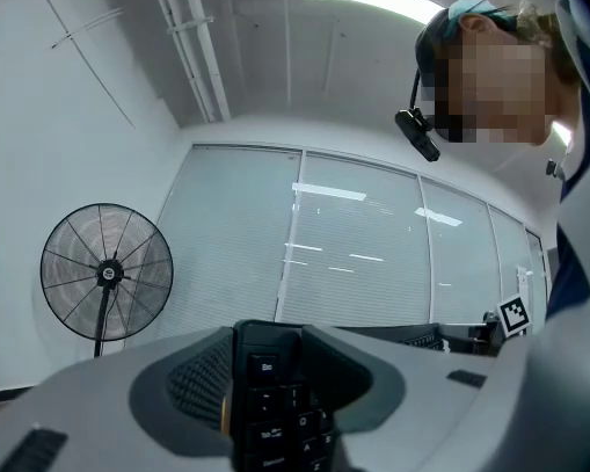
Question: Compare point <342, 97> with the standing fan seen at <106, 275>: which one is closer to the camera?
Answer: the standing fan seen at <106, 275>

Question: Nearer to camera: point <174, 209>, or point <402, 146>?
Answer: point <174, 209>

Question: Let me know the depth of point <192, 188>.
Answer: approx. 123.4 cm

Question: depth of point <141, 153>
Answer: approx. 99.9 cm

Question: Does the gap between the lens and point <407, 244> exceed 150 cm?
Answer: nope

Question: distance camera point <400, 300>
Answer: approx. 106.9 cm

